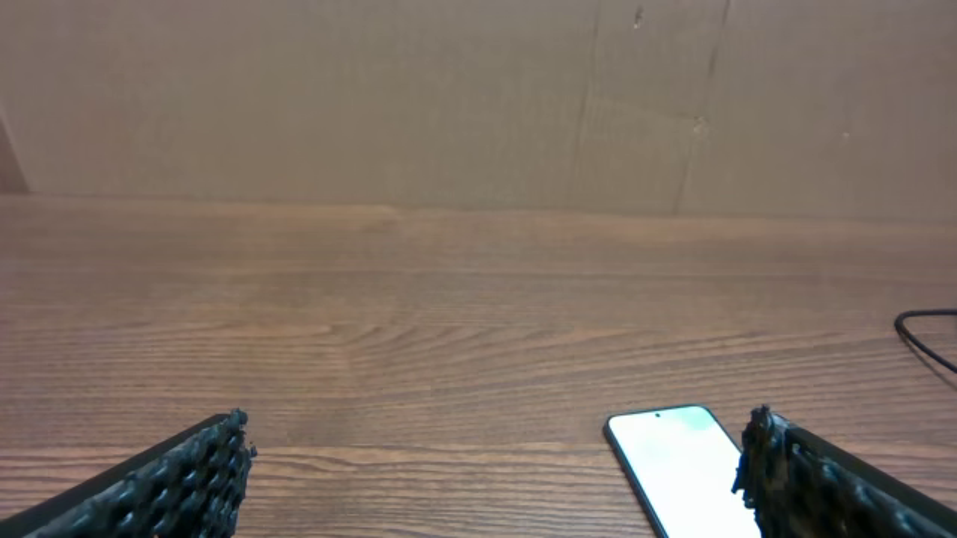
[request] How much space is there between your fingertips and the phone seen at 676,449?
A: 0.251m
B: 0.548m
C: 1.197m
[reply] A: 0.251m
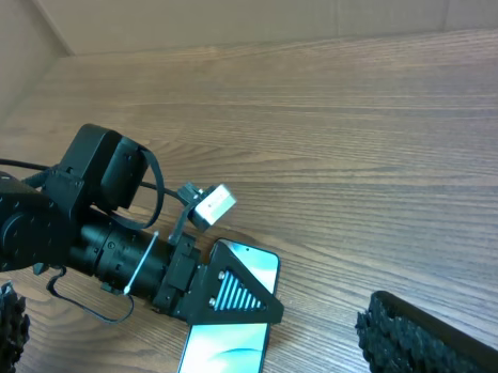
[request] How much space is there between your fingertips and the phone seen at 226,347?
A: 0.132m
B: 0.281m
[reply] B: 0.281m
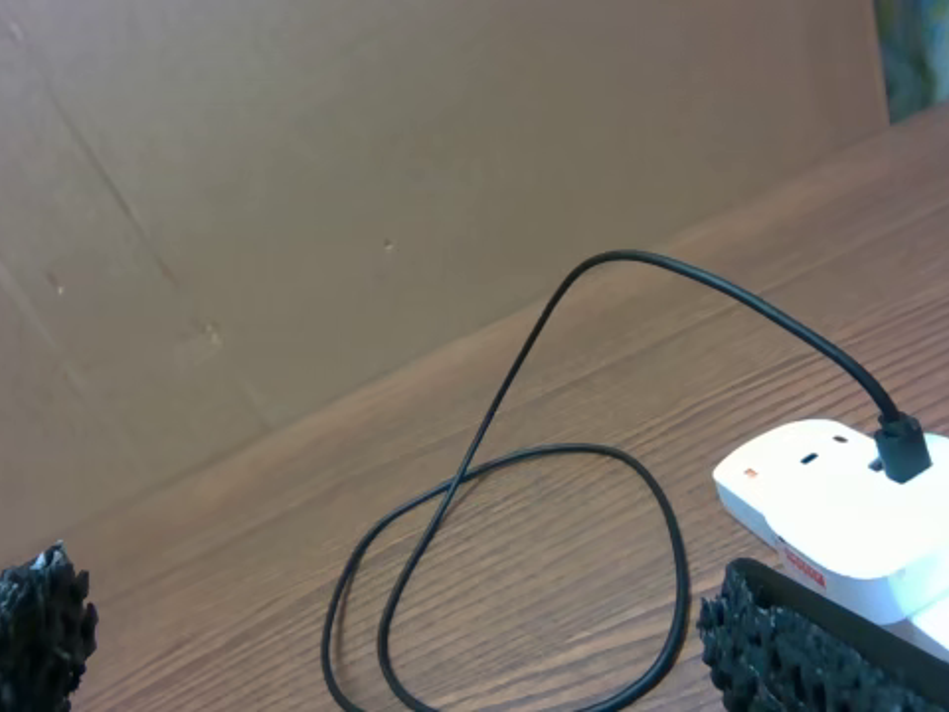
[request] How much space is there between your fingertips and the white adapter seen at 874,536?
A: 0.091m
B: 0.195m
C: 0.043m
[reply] B: 0.195m
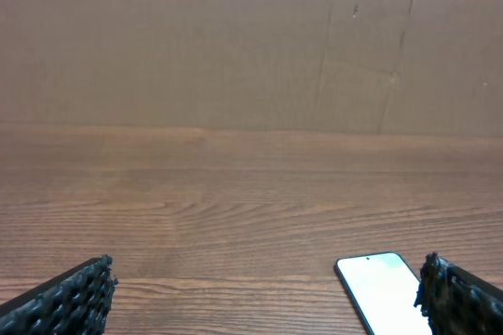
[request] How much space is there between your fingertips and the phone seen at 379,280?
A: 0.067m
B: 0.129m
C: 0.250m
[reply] C: 0.250m
